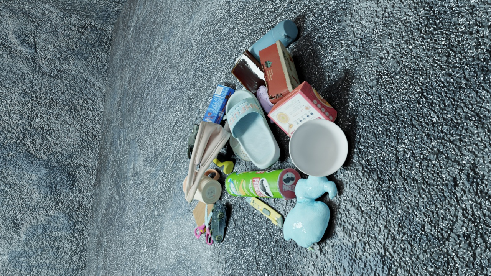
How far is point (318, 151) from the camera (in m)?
0.711
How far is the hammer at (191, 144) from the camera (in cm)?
120.3
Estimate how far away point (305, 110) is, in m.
0.763
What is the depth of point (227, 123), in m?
1.101
